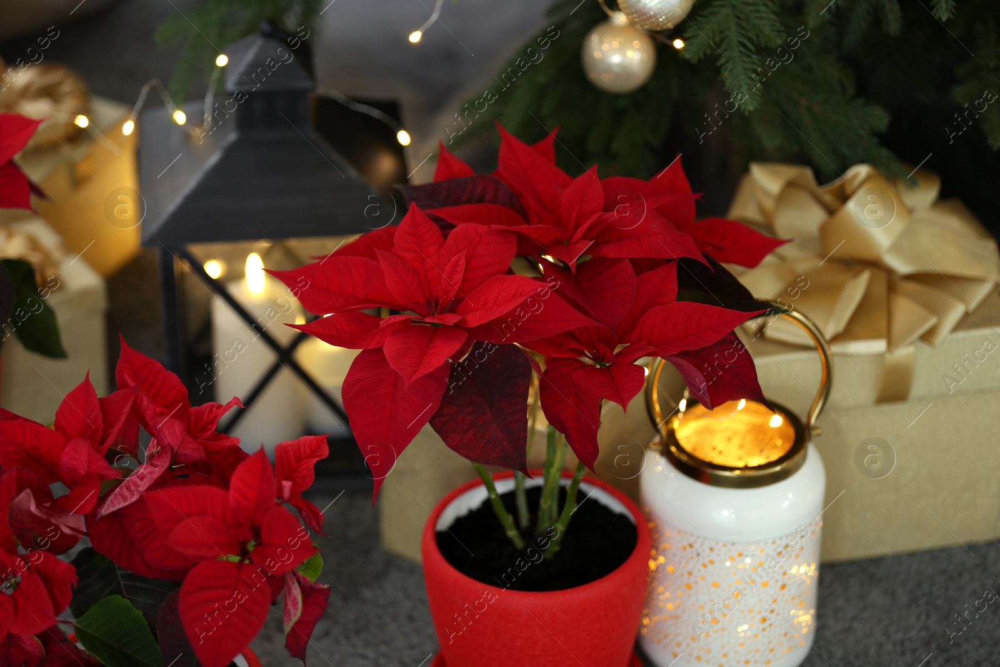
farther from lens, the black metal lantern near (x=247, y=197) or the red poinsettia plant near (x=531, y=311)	the black metal lantern
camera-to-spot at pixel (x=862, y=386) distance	100.9 cm
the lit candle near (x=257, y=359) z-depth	111.4 cm
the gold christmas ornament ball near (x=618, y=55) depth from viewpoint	102.4 cm
